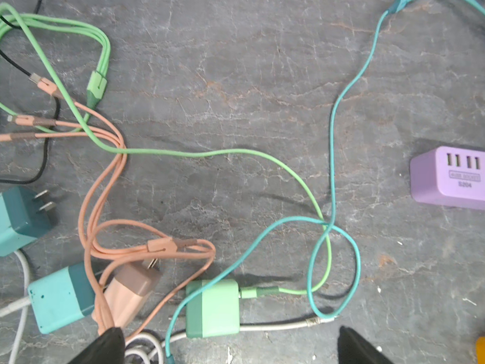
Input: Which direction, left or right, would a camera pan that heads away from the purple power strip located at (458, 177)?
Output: left
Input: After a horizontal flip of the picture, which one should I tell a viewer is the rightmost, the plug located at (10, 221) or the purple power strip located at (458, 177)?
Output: the plug
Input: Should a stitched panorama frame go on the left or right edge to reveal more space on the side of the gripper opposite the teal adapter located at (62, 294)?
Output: right
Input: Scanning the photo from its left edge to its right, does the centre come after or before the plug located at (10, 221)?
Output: after
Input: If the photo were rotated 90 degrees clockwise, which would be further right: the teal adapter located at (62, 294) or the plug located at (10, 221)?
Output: the plug
